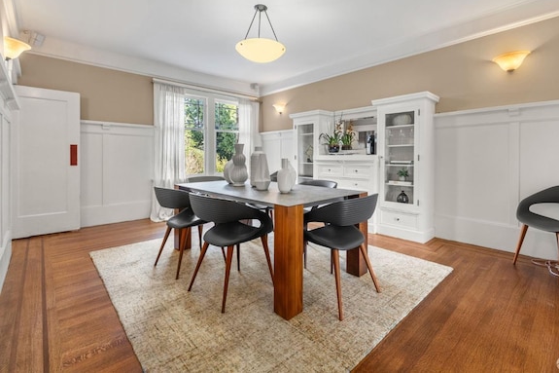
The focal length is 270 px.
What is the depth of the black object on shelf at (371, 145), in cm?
407.0
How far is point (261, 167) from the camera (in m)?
2.561
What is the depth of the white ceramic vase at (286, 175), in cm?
231.8
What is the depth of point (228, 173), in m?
2.887
